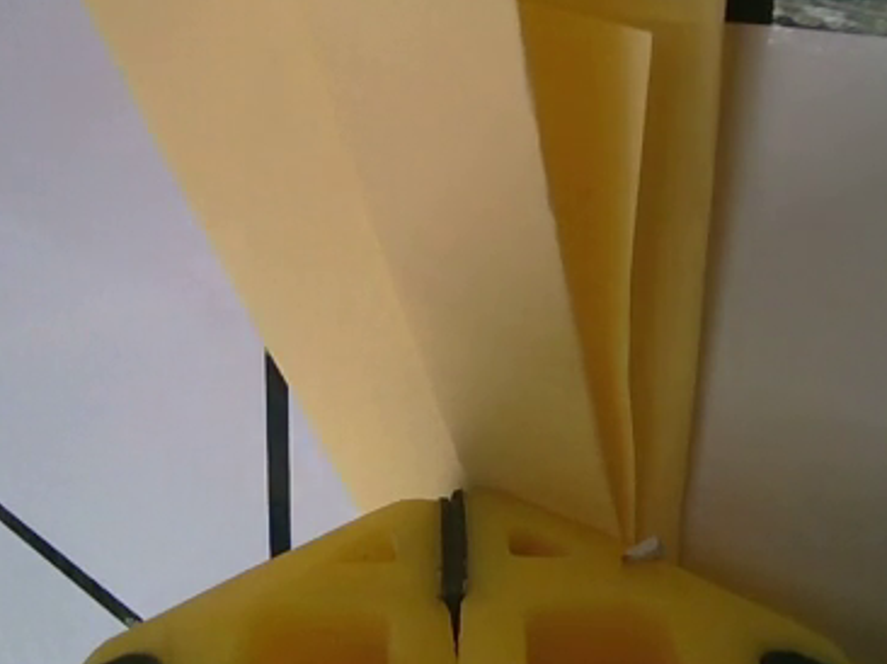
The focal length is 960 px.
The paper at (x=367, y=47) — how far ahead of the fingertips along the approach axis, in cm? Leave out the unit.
1.6
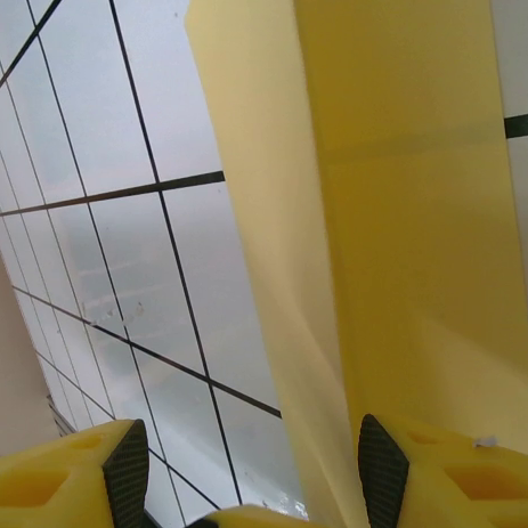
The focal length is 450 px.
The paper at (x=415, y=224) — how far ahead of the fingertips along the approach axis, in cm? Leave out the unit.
3.6
